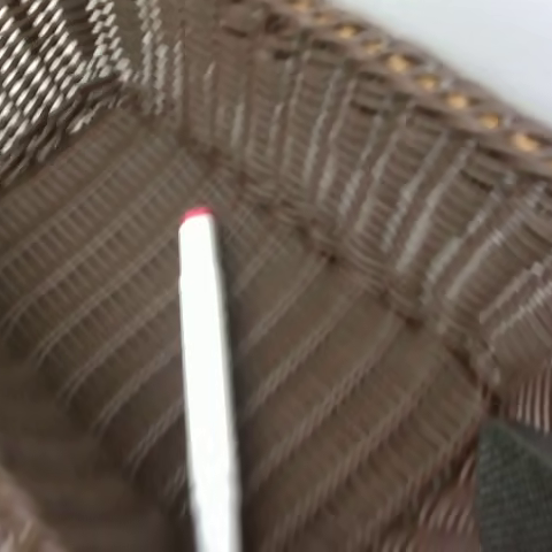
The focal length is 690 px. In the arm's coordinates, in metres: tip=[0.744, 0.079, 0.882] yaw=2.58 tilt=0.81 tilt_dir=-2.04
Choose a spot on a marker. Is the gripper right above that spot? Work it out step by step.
Marker: at (206, 357)
Going straight down, the gripper lands at: (233, 522)
Offset right in the image ~ -0.008 m
Offset up in the image ~ 0.062 m
Image right, in the arm's axes = (cos(yaw), sin(yaw)) = (cos(2.58), sin(2.58)) = (-0.846, 0.533)
Image up, in the arm's axes = (-sin(yaw), cos(yaw)) = (-0.533, -0.846)
Move = offset right * image right + offset up * image up = -0.008 * (-0.846, 0.533) + 0.062 * (-0.533, -0.846) = (-0.026, -0.057) m
New position = tip + move = (0.744, 0.079) + (-0.026, -0.057) = (0.718, 0.022) m
Distance to move = sqrt((-0.026)**2 + (-0.057)**2) = 0.063 m
Lined up (within 0.02 m)? 0.063 >= 0.02, so no
